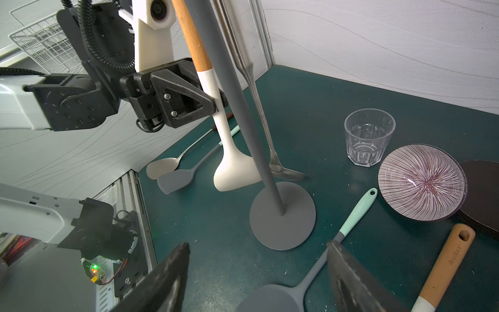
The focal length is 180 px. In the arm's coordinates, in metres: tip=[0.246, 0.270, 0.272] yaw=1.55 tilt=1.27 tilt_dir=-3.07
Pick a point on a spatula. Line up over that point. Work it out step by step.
Spatula: pixel (276, 298)
Where the gripper would land: (306, 311)
Gap right in the picture ≈ -0.045 m
Gap up in the picture ≈ 0.017 m
Picture right, in the arm's axes = (cos(yaw), sin(yaw)) = (cos(1.55), sin(1.55)) = (0.021, 1.000)
Picture up, in the arm's axes = (-sin(yaw), cos(yaw)) = (-1.000, 0.021)
Move = gap right × picture right + gap up × picture up = -0.045 × (0.021, 1.000) + 0.017 × (-1.000, 0.021) = (-0.018, -0.045) m
New position = tip + move = (0.246, 0.270) + (-0.018, -0.045) = (0.228, 0.225) m
Length of the move = √((-0.018)² + (-0.045)²) = 0.048 m
Lined up to begin with (within 0.02 m)? 0.048 ≥ 0.02, so no
